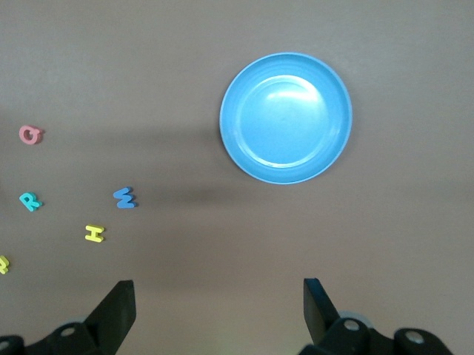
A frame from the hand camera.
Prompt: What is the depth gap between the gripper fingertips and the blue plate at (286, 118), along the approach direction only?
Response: 30.2 cm

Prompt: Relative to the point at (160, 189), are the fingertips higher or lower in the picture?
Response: Lower

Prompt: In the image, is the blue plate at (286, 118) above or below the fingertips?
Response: Above

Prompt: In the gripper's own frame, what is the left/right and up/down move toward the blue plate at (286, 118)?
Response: Right 8.9 cm, up 12.0 cm

